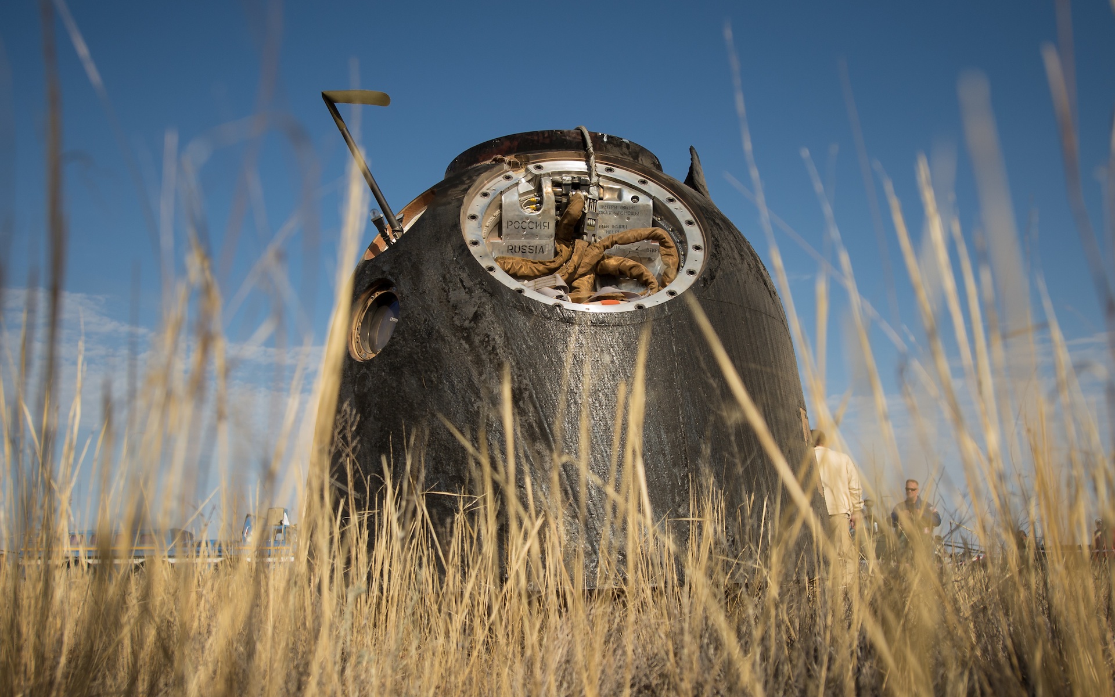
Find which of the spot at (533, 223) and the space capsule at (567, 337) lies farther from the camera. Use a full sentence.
Between the spot at (533, 223) and the space capsule at (567, 337), the greater distance from the camera belongs to the spot at (533, 223).
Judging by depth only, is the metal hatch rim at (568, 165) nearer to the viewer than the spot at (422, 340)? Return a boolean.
false
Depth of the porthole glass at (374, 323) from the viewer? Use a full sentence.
The picture puts the porthole glass at (374, 323) at a depth of 4.2 m.
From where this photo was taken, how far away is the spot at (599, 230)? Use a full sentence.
Along the camera's viewing axis, the spot at (599, 230) is 4.4 m out.
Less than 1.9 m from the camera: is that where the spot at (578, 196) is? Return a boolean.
false
